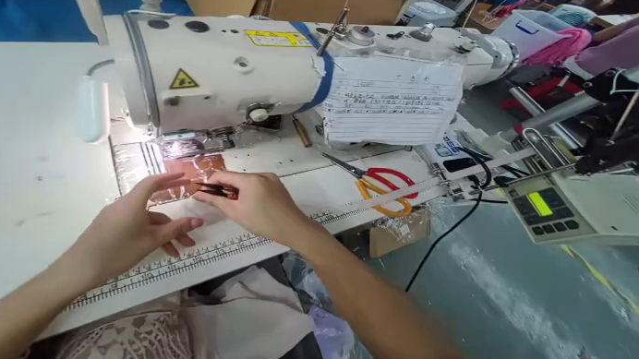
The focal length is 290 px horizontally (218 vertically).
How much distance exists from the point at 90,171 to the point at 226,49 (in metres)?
0.282

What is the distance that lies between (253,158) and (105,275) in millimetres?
256

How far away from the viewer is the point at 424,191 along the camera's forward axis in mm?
513

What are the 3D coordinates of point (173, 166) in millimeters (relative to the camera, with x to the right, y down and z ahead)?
(-199, -23, 378)

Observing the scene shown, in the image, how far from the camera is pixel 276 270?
541 mm

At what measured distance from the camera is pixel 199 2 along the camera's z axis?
0.507 m

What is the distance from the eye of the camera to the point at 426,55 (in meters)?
0.295

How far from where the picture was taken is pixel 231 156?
1.375 feet

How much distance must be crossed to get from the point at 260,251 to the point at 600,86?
0.576 m

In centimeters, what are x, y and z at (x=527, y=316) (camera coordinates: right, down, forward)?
(83.5, 72.1, 148.9)

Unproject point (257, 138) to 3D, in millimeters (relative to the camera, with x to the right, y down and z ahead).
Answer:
(-100, -86, 449)

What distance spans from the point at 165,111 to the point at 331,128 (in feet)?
0.549

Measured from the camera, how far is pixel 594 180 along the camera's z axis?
40.0 centimetres

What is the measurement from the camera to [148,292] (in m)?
0.310

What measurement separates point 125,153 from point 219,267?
0.739ft

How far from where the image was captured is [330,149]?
1.596 feet

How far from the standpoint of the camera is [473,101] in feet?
8.412

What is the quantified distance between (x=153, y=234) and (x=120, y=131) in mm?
230
